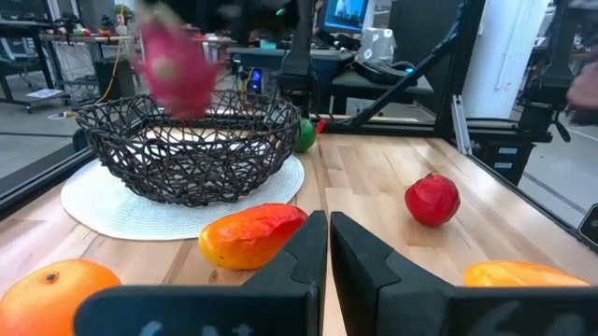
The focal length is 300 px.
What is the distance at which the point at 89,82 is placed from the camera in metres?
3.680

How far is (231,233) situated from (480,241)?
0.320m

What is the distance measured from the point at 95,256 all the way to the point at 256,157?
0.703 feet

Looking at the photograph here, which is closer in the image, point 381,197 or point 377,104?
point 381,197

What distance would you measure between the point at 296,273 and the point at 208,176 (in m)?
0.336

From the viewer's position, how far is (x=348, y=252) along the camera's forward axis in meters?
0.077

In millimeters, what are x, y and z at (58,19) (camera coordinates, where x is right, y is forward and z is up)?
(-2772, 3412, 1739)

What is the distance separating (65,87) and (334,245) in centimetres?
465.7

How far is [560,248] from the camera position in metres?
0.385

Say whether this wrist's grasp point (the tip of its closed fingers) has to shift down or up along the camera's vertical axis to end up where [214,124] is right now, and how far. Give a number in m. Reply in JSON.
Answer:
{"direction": "up", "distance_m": 0.120}

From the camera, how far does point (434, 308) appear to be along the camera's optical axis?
0.038 meters

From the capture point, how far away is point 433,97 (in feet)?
2.559

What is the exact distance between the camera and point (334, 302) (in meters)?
0.303

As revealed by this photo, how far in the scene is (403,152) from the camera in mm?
635

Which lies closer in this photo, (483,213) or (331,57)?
(483,213)

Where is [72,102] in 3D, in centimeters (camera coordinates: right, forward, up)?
(-266.5, 347.9, 80.7)

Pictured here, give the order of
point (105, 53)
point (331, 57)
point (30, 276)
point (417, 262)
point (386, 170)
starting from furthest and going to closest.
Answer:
point (105, 53)
point (331, 57)
point (386, 170)
point (417, 262)
point (30, 276)

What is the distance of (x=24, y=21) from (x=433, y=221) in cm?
467.2

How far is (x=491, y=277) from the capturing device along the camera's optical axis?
273mm

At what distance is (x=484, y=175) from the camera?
0.562 meters

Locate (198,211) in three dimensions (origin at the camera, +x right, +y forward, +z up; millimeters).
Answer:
(-138, 405, -54)

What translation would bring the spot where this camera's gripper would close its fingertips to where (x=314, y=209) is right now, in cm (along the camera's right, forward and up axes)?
(0.8, 32.7, -3.6)

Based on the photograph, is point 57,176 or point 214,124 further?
point 214,124

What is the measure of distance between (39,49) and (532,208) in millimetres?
4745

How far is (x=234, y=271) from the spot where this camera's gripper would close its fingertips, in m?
0.251

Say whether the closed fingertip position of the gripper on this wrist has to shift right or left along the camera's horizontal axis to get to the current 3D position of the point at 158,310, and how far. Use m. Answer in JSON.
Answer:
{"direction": "left", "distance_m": 0.027}

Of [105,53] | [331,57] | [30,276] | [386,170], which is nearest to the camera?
[30,276]
